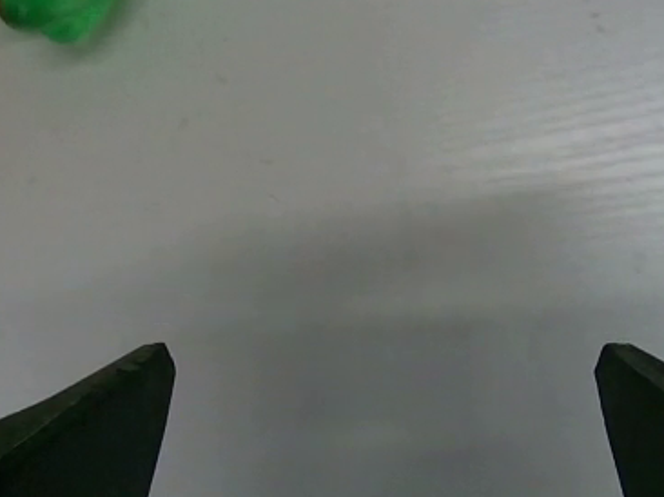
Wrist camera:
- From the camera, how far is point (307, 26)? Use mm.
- 242 mm
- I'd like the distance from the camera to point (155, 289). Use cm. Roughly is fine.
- 26 cm
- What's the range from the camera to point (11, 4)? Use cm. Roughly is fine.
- 23 cm
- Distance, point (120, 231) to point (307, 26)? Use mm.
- 99 mm
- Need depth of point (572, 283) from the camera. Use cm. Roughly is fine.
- 22 cm
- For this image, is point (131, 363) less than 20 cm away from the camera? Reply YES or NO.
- YES
